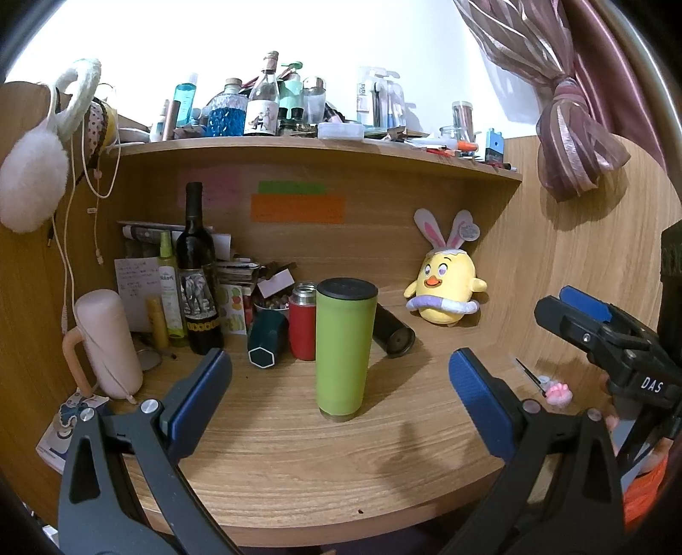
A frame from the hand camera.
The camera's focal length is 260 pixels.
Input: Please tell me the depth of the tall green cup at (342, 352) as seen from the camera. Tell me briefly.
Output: Close to 0.273 meters.
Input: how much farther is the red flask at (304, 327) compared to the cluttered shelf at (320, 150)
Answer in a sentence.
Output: The red flask at (304, 327) sits 0.067 meters further back.
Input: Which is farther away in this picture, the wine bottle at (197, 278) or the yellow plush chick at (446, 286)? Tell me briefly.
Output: the yellow plush chick
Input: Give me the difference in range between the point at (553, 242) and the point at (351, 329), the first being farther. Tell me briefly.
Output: Approximately 0.091 meters.
